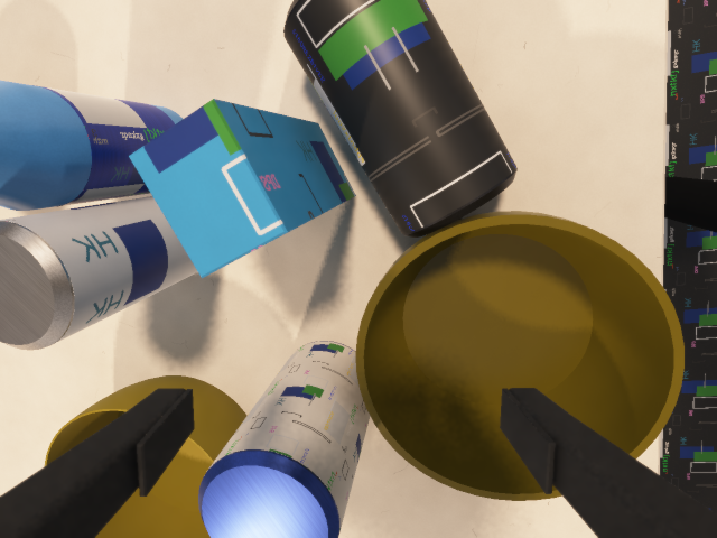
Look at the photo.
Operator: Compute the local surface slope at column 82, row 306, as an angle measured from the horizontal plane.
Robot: about 90°
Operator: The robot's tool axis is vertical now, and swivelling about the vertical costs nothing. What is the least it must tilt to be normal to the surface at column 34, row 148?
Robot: about 65°
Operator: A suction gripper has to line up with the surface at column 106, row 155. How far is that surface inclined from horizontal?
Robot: about 90°
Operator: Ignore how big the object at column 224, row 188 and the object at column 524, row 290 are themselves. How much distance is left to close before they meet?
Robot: about 0.040 m
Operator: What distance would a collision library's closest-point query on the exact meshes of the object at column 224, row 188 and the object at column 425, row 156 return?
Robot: about 0.015 m
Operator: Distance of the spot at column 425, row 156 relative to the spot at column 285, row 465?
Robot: about 0.145 m
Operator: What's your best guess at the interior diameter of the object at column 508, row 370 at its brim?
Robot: about 0.144 m
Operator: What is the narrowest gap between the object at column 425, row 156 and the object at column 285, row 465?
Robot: about 0.091 m
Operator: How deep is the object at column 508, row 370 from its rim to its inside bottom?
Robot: about 0.060 m
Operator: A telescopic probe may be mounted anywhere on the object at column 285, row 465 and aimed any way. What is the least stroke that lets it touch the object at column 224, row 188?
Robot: about 0.080 m
